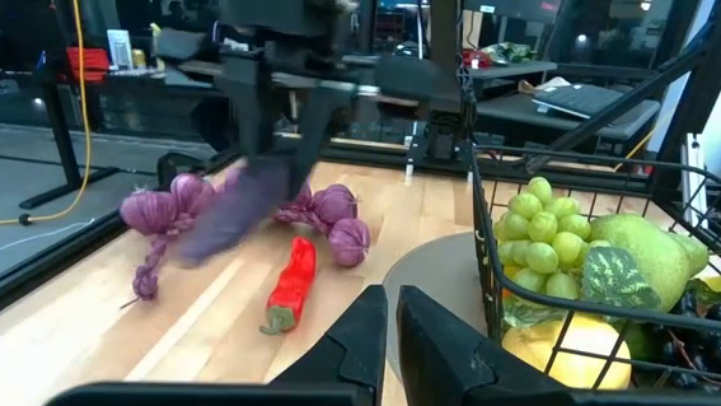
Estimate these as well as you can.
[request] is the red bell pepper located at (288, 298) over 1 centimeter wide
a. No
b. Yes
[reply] b. Yes
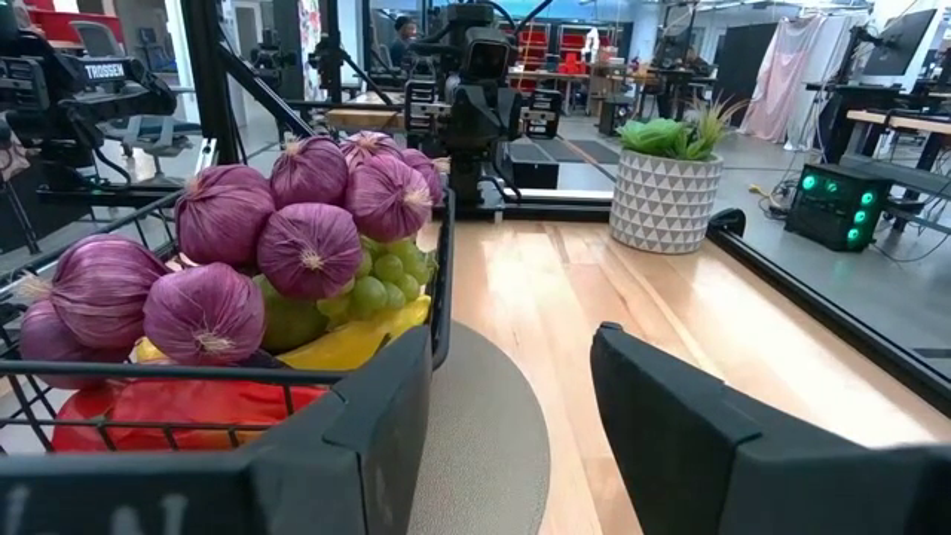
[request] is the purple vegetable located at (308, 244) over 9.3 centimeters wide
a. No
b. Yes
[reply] a. No
